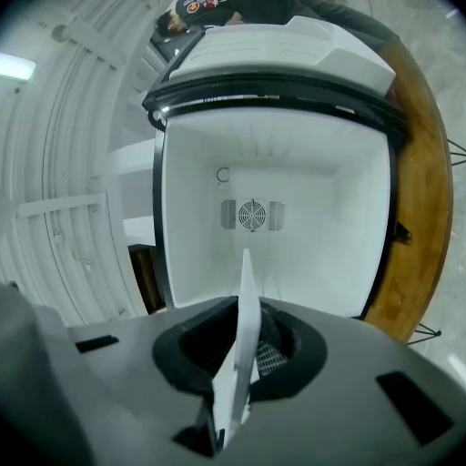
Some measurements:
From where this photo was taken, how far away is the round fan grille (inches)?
16.6 inches.
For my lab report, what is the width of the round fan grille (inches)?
3.2 inches.
